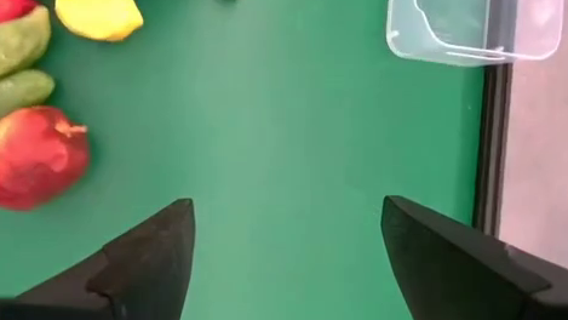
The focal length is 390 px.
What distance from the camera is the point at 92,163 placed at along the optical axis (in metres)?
0.358

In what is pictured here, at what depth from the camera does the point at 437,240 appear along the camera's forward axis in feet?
0.272

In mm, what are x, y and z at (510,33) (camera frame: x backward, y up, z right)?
(-442, 137, 243)

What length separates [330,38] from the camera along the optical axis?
1.388ft

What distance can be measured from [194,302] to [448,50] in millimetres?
352

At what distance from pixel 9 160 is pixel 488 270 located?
32.0cm

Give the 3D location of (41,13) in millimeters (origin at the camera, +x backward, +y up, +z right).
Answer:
(-314, 126, -208)

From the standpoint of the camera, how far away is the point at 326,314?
43.0 centimetres

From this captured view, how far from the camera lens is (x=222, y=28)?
390 mm

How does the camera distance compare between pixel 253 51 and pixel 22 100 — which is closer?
pixel 22 100

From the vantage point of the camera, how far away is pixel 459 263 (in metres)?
0.077

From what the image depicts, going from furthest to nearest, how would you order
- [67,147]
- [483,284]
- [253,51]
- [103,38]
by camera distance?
[253,51]
[103,38]
[67,147]
[483,284]

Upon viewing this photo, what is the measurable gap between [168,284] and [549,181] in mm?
1650

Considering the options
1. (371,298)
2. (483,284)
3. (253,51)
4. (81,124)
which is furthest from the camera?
(371,298)

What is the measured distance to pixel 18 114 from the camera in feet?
0.932

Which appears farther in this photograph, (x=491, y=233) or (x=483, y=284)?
(x=491, y=233)

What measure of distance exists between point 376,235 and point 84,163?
1.012 feet

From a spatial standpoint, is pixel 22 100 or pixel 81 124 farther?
pixel 81 124

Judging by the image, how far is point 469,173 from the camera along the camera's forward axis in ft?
1.565

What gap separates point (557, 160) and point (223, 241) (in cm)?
145.9

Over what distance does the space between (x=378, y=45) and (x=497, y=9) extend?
0.480ft

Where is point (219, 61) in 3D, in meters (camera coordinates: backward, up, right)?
(-0.390, 0.100, -0.065)

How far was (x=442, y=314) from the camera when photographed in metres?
0.084
